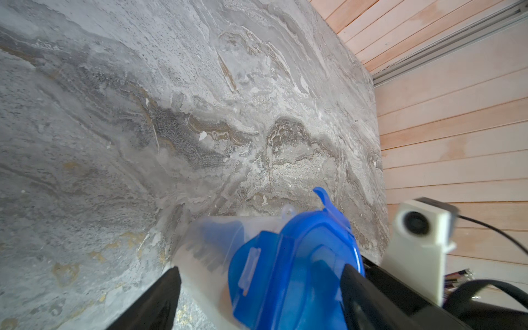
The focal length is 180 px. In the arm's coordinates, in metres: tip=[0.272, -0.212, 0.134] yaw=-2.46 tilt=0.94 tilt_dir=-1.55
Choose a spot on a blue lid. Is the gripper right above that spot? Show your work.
Blue lid: at (286, 267)
Going straight down, the gripper lands at: (259, 273)
Error right in the picture ≈ 0.005 m
Error up in the picture ≈ 0.005 m
Picture right, in the arm's axes = (cos(yaw), sin(yaw)) = (cos(-2.46), sin(-2.46)) = (-0.777, -0.630)
Picture up, in the arm's axes = (-sin(yaw), cos(yaw)) = (0.630, -0.777)
Move = error right × picture right + error up × picture up = 0.005 × (-0.777, -0.630) + 0.005 × (0.630, -0.777) = (-0.001, -0.007) m
Target = tip + move = (0.272, -0.212) + (-0.001, -0.007) = (0.271, -0.219) m
Length of the move = √((-0.001)² + (-0.007)²) = 0.007 m
Lined up (within 0.02 m)? 0.007 < 0.02, so yes
